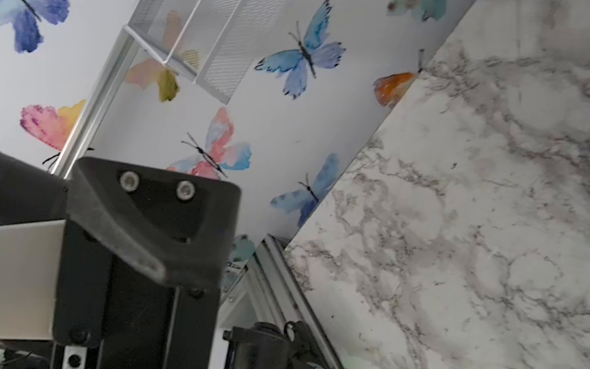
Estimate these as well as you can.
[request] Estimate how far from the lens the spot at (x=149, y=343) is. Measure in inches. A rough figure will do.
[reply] 6 in.
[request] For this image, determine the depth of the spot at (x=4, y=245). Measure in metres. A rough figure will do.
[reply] 0.13 m.
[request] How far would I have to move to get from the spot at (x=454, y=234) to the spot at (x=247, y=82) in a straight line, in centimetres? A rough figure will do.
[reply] 36 cm.
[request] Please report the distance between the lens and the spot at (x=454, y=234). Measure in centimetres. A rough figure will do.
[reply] 53 cm.
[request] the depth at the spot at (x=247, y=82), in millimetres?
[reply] 687 mm.
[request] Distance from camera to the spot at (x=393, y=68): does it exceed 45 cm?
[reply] Yes.
